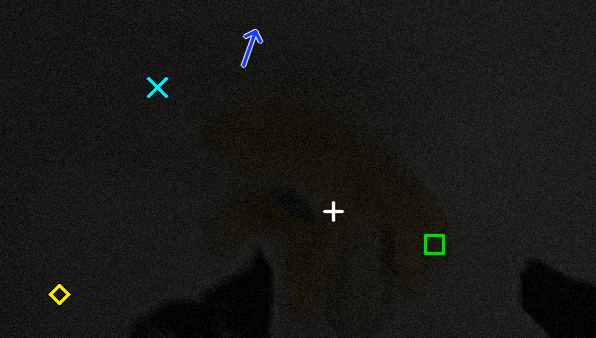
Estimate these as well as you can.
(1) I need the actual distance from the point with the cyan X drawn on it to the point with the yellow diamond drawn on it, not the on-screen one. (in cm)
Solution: 10.2
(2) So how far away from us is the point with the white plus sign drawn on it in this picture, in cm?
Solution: 21.9
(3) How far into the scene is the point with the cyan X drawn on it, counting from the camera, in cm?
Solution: 24.8
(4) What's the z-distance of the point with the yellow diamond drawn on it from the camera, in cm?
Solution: 23.0
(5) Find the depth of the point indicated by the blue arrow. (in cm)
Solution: 24.8
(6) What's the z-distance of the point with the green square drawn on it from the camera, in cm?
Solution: 23.2
